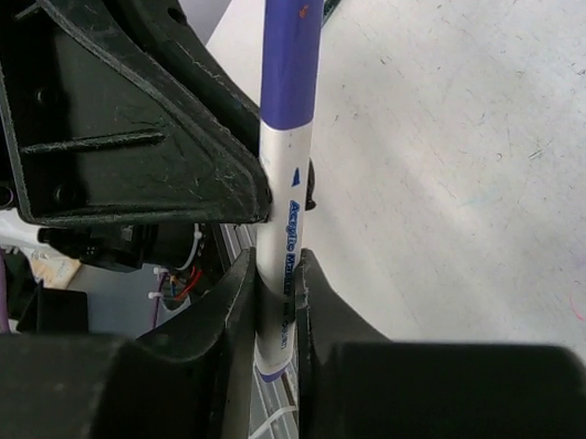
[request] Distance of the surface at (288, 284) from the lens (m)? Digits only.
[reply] 0.124
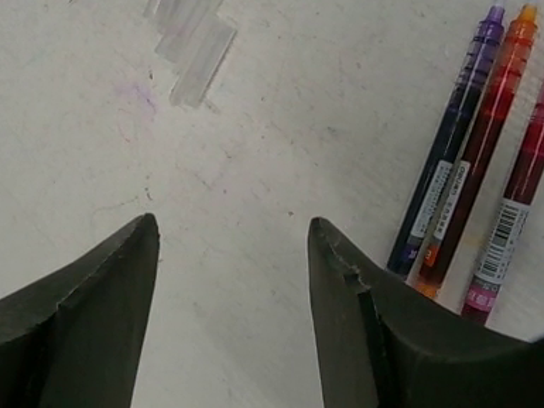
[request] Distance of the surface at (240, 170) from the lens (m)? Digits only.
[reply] 0.246
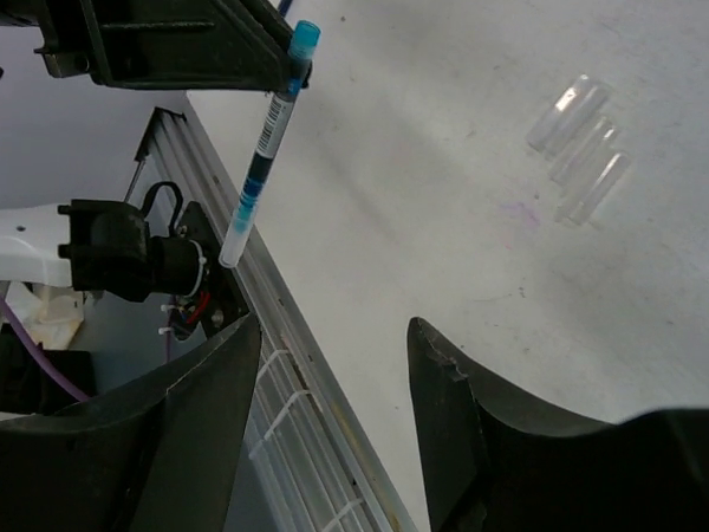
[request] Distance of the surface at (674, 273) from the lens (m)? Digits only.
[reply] 0.217
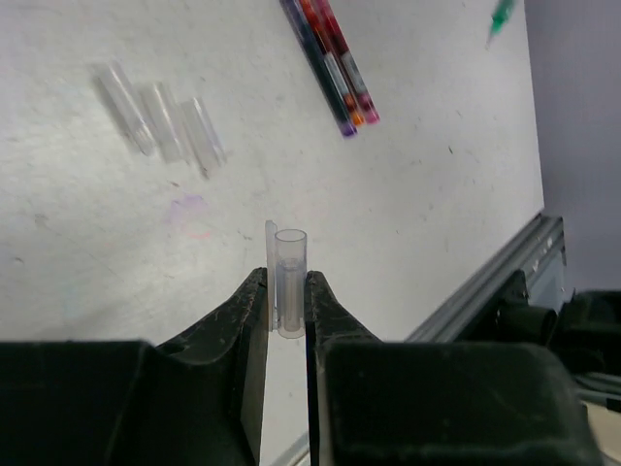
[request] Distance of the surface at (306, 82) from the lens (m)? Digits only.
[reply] 0.272
